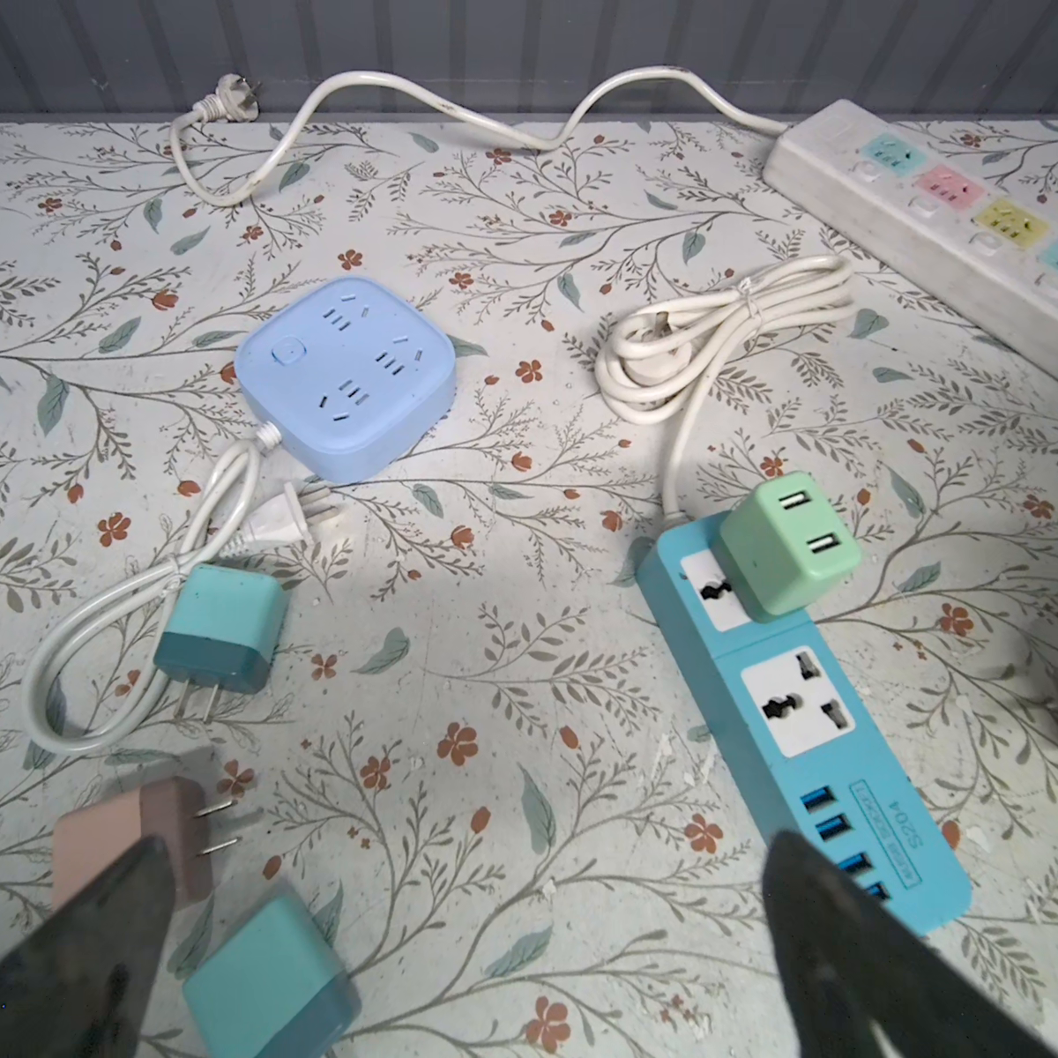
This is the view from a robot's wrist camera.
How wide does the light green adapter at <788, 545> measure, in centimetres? 4.9cm.
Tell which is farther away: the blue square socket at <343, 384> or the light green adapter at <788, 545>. The blue square socket.
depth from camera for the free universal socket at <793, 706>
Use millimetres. 237mm.
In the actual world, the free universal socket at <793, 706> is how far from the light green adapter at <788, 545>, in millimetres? 66mm.
